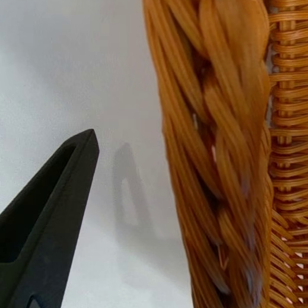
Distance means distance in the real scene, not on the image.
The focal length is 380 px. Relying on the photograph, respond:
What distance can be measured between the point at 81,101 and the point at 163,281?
9.7 centimetres

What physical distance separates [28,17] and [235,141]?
0.10 m

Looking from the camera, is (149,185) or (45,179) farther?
(149,185)

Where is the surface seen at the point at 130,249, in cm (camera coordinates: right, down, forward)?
(-1.0, 4.5, 18.3)

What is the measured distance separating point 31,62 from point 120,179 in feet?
0.19

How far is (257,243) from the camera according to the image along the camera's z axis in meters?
0.08

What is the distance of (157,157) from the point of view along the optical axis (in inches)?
6.42

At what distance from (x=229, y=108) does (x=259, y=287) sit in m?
0.04

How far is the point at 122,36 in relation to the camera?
143 millimetres

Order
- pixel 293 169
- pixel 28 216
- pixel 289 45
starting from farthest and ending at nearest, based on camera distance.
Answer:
pixel 293 169 > pixel 289 45 > pixel 28 216

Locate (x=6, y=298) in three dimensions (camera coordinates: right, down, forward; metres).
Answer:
(-0.025, 0.025, 0.071)

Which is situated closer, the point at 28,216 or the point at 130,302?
the point at 28,216

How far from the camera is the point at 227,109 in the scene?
0.203 feet

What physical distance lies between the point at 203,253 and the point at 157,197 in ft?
0.32

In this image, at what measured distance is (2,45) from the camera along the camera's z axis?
0.14 m

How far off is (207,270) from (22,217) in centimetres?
4.4

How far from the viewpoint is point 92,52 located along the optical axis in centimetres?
14.5

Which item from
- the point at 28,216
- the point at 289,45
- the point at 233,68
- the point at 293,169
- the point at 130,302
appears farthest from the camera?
the point at 130,302

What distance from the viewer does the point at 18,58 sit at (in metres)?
0.15

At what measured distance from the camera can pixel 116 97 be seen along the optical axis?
152 millimetres

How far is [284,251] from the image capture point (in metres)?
0.15

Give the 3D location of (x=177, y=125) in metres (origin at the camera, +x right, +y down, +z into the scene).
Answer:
(0.004, -0.005, 0.064)

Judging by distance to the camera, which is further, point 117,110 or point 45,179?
point 117,110
